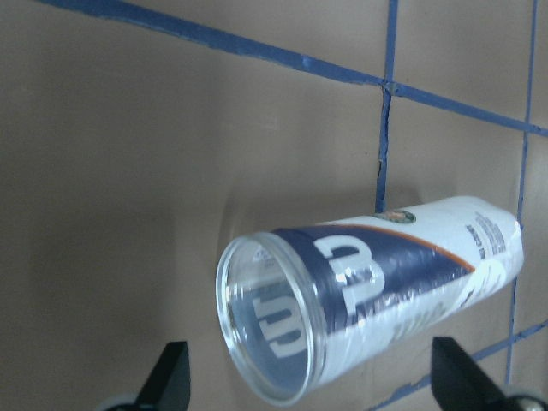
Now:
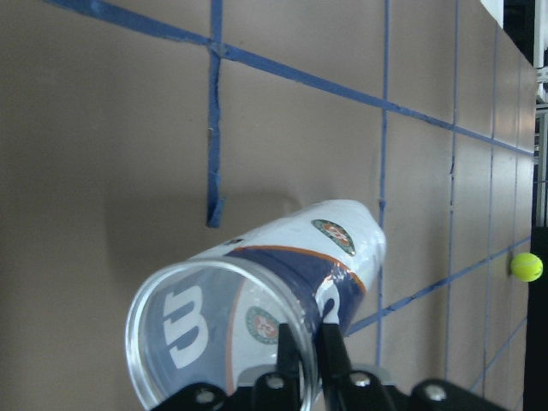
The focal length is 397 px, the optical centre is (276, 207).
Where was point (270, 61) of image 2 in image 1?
[429, 94]
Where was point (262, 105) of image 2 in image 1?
[421, 136]
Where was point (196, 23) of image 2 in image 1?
[375, 67]
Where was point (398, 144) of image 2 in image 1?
[537, 166]
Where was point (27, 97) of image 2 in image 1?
[258, 141]
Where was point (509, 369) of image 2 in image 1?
out of view
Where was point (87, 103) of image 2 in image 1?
[296, 143]
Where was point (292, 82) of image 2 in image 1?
[446, 112]
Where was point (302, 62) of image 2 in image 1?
[456, 92]
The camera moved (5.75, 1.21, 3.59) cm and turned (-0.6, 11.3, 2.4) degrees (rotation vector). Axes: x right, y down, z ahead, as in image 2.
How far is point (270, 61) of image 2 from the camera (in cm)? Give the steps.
Same point in image 1: (429, 94)
Lens distortion: small
With the camera's turn undone = (429, 94) rotated by (0.6, -11.3, -2.4) degrees = (340, 91)
Parallax in x = 340 - 270 = 70 px
Pixels from centre = 340 - 276 = 64 px
Depth = (focal length * move right - pixels from centre * move ahead) / parallax = (397 * 5.75 - 64 * 3.59) / 70 = (2282.75 - 229.76) / 70 = 2052.99 / 70 = 29.3 cm
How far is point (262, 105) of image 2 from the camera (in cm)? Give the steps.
Same point in image 1: (421, 136)
Lens distortion: small
With the camera's turn undone = (421, 136) rotated by (0.6, -11.3, -2.4) degrees = (334, 131)
Parallax in x = 334 - 262 = 72 px
Pixels from centre = 334 - 276 = 58 px
Depth = (focal length * move right - pixels from centre * move ahead) / parallax = (397 * 5.75 - 58 * 3.59) / 72 = (2282.75 - 208.22) / 72 = 2074.53 / 72 = 28.8 cm
